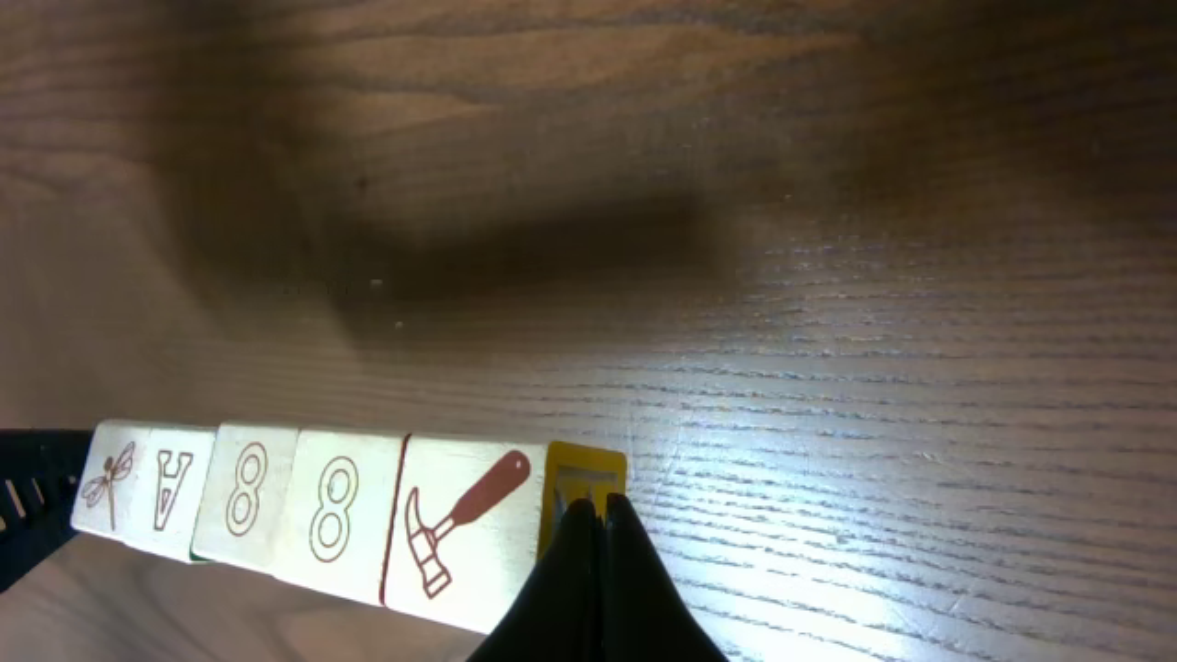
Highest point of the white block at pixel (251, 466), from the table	0.087 metres
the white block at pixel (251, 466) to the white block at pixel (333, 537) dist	0.035 metres
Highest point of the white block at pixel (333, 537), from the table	0.089 metres
